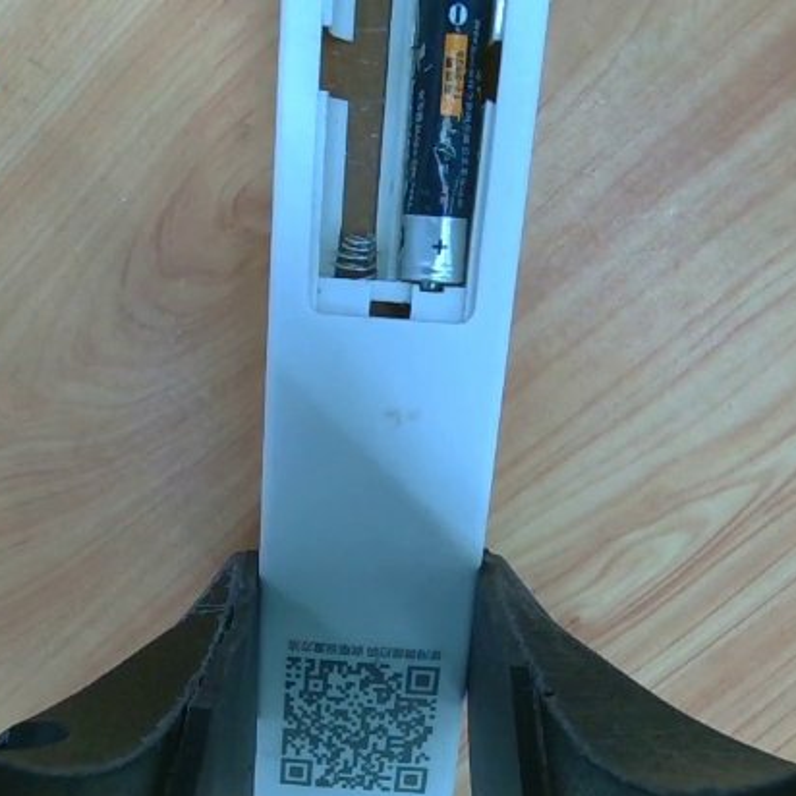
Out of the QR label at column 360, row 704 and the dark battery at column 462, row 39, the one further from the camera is the QR label.
